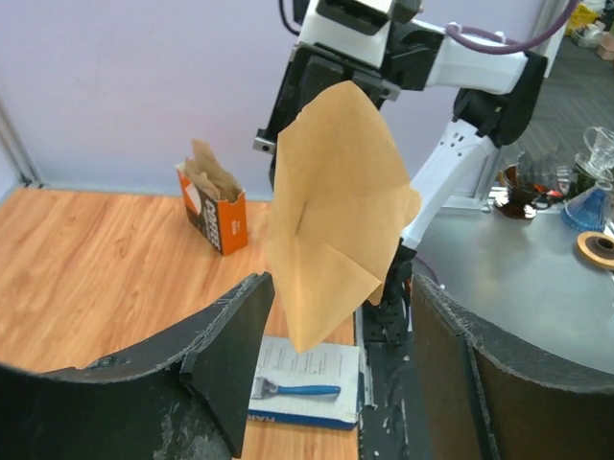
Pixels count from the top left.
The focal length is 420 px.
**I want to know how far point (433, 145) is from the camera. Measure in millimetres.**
~880 millimetres

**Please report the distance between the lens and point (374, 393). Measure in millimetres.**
~589 millimetres

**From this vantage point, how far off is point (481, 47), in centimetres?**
~43.3 centimetres

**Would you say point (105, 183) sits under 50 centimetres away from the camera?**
No

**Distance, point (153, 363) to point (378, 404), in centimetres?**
~56.7 centimetres

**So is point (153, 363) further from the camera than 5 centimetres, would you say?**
Yes

